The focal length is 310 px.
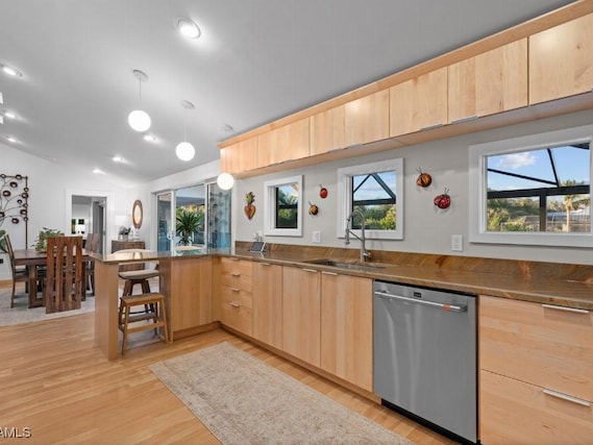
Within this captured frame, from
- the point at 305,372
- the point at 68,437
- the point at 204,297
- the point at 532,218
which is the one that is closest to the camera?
the point at 68,437

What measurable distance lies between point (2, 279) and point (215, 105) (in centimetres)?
669

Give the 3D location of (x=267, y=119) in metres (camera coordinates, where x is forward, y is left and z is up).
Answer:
(3.37, 0.32, 1.14)

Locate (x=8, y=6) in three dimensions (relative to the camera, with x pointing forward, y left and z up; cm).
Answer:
(266, 255, 191)

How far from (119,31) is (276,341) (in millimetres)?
3036

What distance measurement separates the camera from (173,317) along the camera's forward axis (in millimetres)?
3154

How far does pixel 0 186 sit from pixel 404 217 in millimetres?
8263

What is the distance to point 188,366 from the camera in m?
2.60

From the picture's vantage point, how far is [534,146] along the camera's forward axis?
197 centimetres

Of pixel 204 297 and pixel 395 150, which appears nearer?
pixel 395 150

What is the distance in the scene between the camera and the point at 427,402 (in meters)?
1.77

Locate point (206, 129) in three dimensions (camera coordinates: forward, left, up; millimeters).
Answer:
(4009, 1183, 1223)

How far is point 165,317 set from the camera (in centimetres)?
314

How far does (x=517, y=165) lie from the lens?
2090 millimetres

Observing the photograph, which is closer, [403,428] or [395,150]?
[403,428]

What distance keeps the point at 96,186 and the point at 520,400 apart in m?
9.10

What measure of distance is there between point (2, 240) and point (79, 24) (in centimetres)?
610

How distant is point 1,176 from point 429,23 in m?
8.46

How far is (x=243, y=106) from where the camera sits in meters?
3.26

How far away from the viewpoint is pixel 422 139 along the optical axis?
2.38 m

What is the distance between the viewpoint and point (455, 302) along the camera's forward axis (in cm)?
164

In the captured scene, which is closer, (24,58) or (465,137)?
(465,137)

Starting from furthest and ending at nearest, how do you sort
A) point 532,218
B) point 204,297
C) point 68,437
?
point 204,297 > point 532,218 > point 68,437
